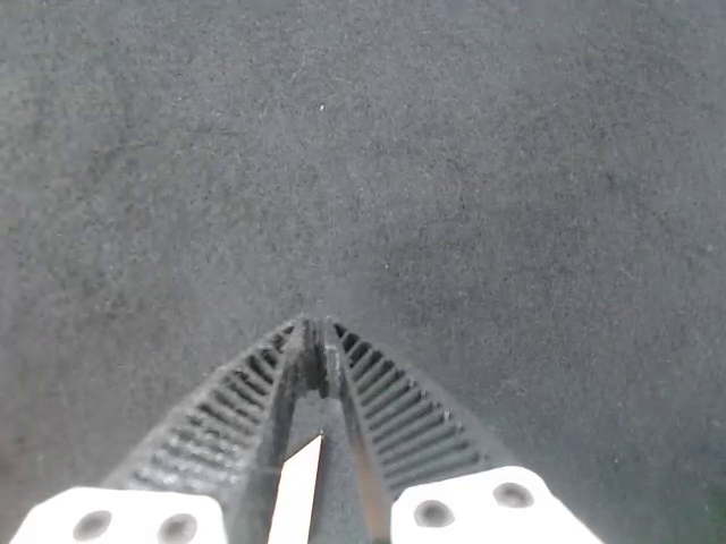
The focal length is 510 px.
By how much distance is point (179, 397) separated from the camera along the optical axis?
0.161 m

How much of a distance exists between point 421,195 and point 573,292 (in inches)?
2.27

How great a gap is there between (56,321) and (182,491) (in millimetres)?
112

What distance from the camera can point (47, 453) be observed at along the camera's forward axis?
0.525ft

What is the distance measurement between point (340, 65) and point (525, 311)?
102mm

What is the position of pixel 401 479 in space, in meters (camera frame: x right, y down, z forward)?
(0.007, 0.034, 0.082)

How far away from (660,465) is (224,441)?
0.140 meters

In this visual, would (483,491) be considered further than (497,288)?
No

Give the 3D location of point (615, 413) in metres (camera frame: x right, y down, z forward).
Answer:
(0.080, 0.046, 0.161)

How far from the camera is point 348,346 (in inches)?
4.77

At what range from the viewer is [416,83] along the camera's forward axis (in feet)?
0.569

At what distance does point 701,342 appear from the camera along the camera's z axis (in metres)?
0.163

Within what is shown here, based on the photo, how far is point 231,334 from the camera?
16.4cm

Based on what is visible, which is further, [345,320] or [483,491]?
[345,320]

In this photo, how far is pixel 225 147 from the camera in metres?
0.172

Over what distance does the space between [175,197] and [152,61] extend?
4.8cm

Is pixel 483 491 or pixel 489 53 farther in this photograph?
pixel 489 53

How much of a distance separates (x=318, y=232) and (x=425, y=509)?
0.106 meters

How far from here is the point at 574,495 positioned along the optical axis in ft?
0.520

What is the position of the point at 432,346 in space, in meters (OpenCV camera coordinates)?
(0.024, 0.026, 0.164)

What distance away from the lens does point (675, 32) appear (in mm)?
174
